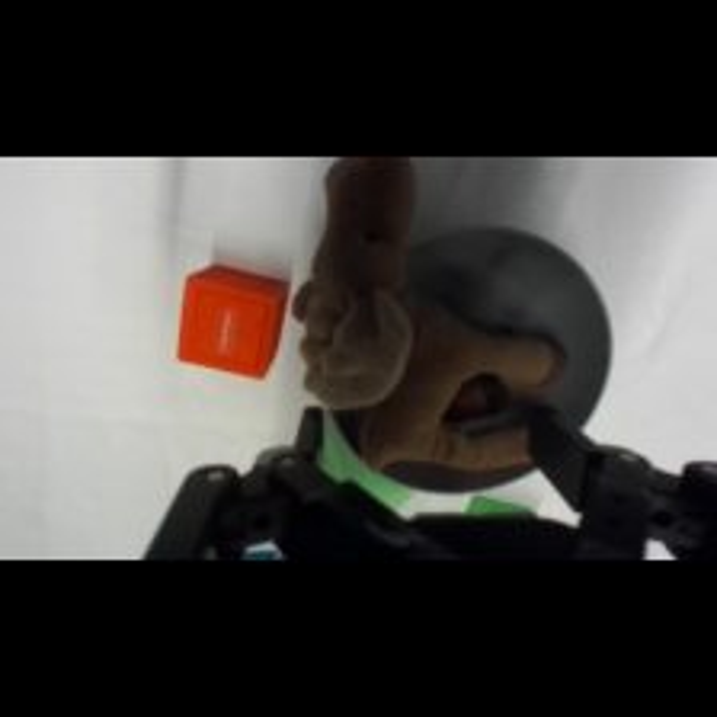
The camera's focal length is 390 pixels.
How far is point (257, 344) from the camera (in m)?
0.238
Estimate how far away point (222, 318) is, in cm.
23.2
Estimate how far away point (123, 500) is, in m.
0.338
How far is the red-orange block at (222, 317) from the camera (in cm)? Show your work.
Real size ≈ 5.8 cm
Opposite edges: (182, 308), (279, 331)
Size in the image = √((279 - 182)² + (331 - 308)²) = 100 px
Depth = focal length · real size / size in the image = 390 · 5.8 / 100 = 22.6 cm
